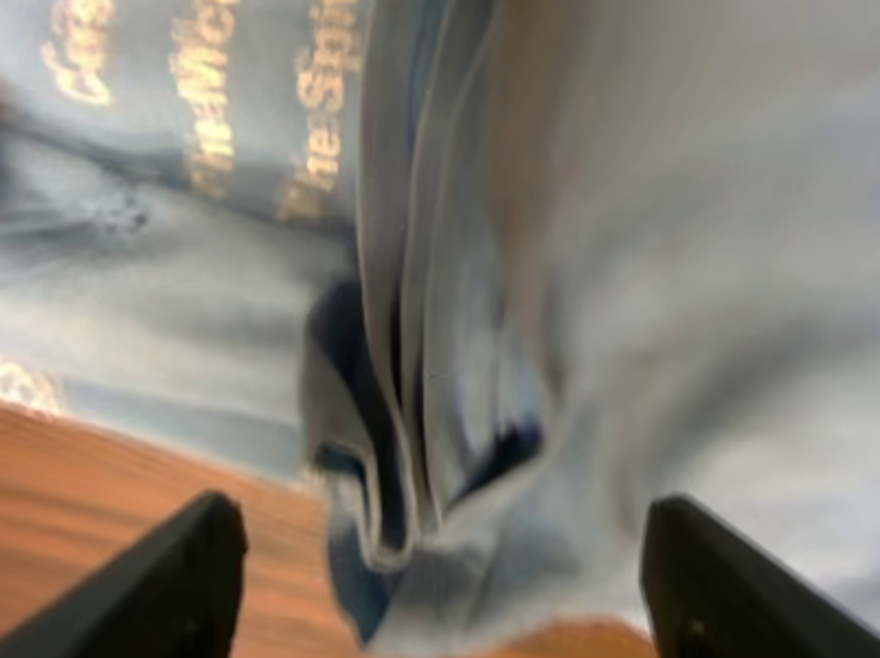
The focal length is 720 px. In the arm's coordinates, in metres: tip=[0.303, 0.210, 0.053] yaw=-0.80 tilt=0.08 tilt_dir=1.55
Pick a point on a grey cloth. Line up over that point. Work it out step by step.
Grey cloth: pixel (771, 303)
Spot straight below the gripper: (453, 384)
Gap right in the image ≈ 0.058 m
Gap up in the image ≈ 0.014 m
Image right, in the arm's axes = (cos(yaw), sin(yaw)) = (cos(-0.80), sin(-0.80)) = (0.697, -0.717)
Image up, in the arm's axes = (-sin(yaw), cos(yaw)) = (0.717, 0.697)
Move = gap right × image right + gap up × image up = 0.058 × (0.697, -0.717) + 0.014 × (0.717, 0.697) = (0.050, -0.032) m
Target = tip + move = (0.303, 0.210) + (0.050, -0.032) = (0.353, 0.178) m
Distance to move = √(0.050² + (-0.032)²) = 0.059 m
Already lined up (within 0.02 m)? 0.059 ≥ 0.02, so no
